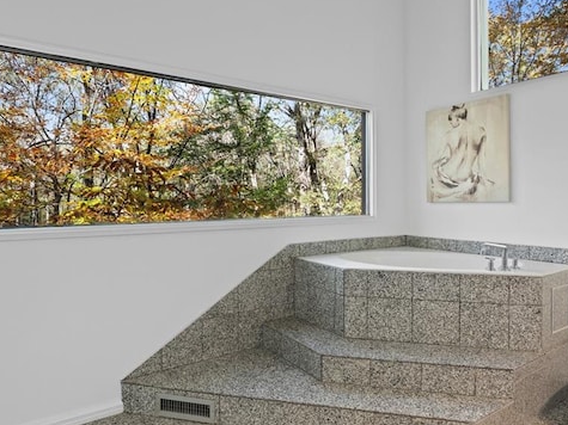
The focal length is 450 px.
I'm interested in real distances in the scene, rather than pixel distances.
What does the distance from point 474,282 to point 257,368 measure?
1.33 meters

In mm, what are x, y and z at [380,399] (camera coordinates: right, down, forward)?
(475, 925, 2284)

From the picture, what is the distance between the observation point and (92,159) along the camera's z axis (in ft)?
8.00

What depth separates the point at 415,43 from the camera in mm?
3887

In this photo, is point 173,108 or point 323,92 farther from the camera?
point 323,92

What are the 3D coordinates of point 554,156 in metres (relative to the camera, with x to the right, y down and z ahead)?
(1.75, -0.36, 3.03)

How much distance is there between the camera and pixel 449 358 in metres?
2.41

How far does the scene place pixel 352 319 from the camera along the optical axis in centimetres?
273

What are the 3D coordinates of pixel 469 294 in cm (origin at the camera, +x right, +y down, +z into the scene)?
(102, 45, 258)

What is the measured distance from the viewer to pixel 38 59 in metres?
2.24

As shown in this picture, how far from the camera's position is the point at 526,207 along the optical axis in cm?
319

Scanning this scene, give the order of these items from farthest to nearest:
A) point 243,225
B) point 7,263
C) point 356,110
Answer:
point 356,110 → point 243,225 → point 7,263

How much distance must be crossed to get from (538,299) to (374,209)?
1537 millimetres

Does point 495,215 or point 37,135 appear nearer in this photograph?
point 37,135

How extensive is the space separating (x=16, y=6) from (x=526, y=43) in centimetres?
323

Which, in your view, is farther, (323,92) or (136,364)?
(323,92)

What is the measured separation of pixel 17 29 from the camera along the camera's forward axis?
2.10 meters

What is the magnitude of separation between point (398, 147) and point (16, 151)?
2.95 metres

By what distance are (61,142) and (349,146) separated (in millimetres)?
2261

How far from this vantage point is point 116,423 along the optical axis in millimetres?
2340

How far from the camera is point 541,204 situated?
311 cm

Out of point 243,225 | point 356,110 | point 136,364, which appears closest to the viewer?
point 136,364

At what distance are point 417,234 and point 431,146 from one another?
0.76 metres
